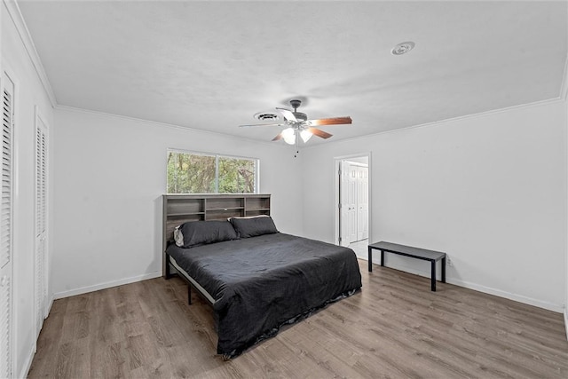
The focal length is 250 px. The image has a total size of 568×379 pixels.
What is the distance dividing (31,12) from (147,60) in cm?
68

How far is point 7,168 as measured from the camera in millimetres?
1562

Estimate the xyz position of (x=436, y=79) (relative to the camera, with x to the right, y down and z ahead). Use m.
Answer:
(1.46, -1.06, 2.43)

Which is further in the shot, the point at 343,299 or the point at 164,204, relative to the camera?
the point at 164,204

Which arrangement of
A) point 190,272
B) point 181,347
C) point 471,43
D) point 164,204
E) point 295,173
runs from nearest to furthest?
point 471,43 → point 181,347 → point 190,272 → point 164,204 → point 295,173

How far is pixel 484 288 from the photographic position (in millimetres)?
3469

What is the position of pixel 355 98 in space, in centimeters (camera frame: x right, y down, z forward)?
(82, -105, 291)

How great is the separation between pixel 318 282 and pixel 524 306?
2515 mm

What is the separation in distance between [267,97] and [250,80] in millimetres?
443

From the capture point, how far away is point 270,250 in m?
3.47

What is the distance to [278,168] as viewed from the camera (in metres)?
5.73

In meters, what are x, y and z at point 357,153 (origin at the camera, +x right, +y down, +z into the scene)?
(1.46, -0.73, 5.06)

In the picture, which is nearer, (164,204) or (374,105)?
(374,105)

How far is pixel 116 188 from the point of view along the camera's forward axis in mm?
3650

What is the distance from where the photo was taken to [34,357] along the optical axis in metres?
2.11

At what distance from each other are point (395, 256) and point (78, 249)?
483 centimetres

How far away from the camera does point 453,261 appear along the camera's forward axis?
3.76 meters

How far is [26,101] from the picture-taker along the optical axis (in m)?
1.93

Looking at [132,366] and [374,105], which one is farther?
[374,105]

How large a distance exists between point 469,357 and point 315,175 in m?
4.24

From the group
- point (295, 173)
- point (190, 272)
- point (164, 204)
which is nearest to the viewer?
point (190, 272)

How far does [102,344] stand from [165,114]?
275cm

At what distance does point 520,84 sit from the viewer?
255 centimetres
